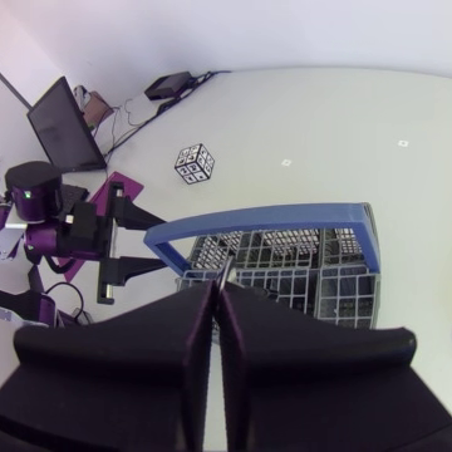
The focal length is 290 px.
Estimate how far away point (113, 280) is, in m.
0.318
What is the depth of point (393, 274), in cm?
32.2
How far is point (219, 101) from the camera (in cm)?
86.5
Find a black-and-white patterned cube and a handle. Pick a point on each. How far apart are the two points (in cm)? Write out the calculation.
Black-and-white patterned cube: pixel (196, 161), depth ≈ 60.7 cm
Handle: pixel (299, 215), depth ≈ 19.7 cm
Offset across the image ≈ 15.4 cm
Depth offset = 60.7 - 19.7 = 41.0 cm
Straight-line distance = sqrt(offset across the image^2 + depth offset^2) = sqrt(15.4^2 + 41.0^2) = 43.8 cm
